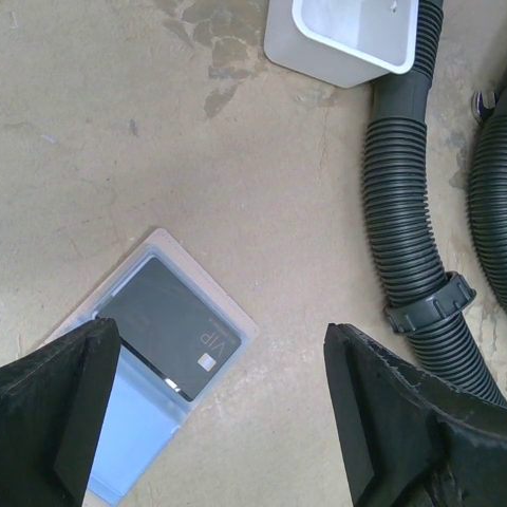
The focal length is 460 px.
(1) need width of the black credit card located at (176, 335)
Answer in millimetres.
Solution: roughly 53 mm
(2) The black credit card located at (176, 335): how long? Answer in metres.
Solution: roughly 0.085 m
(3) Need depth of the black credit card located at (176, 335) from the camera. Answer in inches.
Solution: roughly 11.8 in
